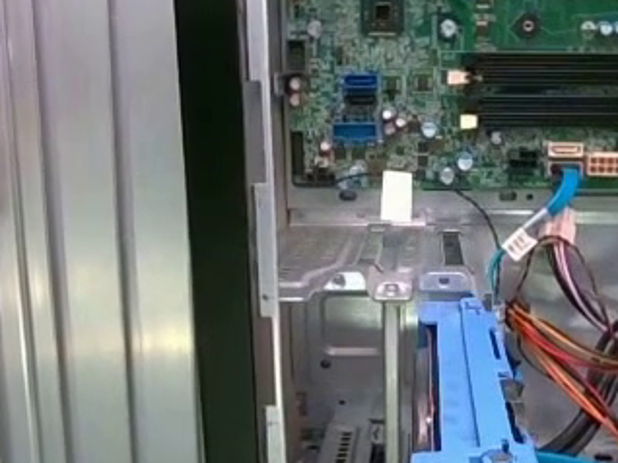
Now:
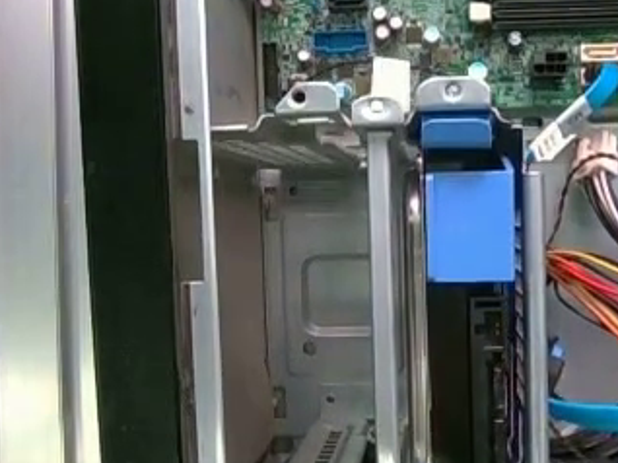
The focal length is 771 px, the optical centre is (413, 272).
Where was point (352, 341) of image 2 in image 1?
[359, 359]
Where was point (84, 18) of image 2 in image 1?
[196, 242]
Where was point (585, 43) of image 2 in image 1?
[553, 141]
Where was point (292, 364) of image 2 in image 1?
[312, 376]
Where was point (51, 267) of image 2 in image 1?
[116, 293]
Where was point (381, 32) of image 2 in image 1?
[389, 129]
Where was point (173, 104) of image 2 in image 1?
[255, 295]
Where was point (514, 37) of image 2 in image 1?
[495, 137]
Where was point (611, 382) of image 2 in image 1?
[560, 394]
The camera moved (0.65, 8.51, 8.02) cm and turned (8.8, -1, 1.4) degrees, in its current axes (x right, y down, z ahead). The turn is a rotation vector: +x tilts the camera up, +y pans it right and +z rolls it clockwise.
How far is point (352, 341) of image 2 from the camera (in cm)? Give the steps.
Match in image 1: (359, 359)
Lens distortion: small
Without the rotation = (359, 359) rotated by (-8.8, 1, -1.4) degrees = (375, 483)
Shift in y = 483 - 341 = 142 px
Pixels from centre = 483 - 272 = 211 px
Depth = (focal length * move down - pixels from centre * move ahead) / shift = (771 * 8.51 - 211 * 8.02) / 142 = (6561.21 - 1692.22) / 142 = 4868.99 / 142 = 34.3 cm
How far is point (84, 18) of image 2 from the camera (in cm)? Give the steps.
Match in image 1: (196, 242)
Lens distortion: small
Without the rotation = (196, 242) rotated by (-8.8, 1, -1.4) degrees = (210, 366)
Shift in y = 366 - 18 = 348 px
Pixels from centre = 366 - 272 = 94 px
Depth = (focal length * move down - pixels from centre * move ahead) / shift = (771 * 8.51 - 94 * 8.02) / 348 = (6561.21 - 753.88) / 348 = 5807.33 / 348 = 16.7 cm
